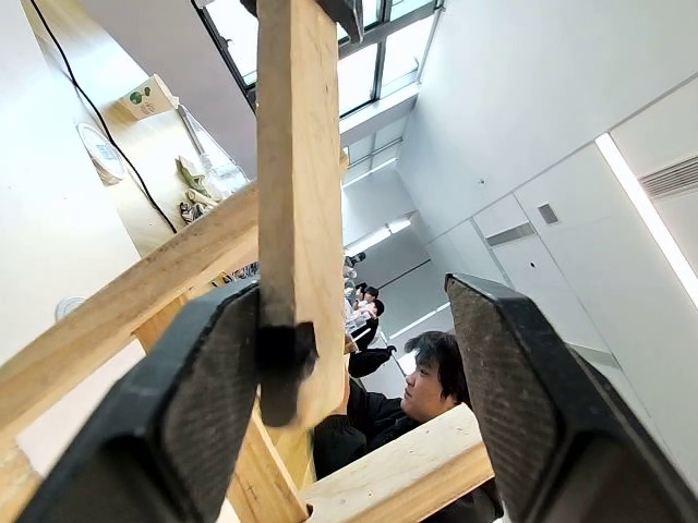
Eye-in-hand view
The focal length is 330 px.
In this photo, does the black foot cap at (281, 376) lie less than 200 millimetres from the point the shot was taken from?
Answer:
Yes.
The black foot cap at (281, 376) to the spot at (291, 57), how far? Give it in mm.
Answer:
81 millimetres.
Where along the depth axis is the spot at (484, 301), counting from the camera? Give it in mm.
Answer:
75 millimetres.
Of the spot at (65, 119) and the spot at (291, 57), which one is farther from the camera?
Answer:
The spot at (65, 119).
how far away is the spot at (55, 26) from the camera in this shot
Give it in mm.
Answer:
543 millimetres.
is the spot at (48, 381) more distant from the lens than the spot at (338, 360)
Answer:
Yes.
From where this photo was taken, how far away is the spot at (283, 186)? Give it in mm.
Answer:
87 millimetres.
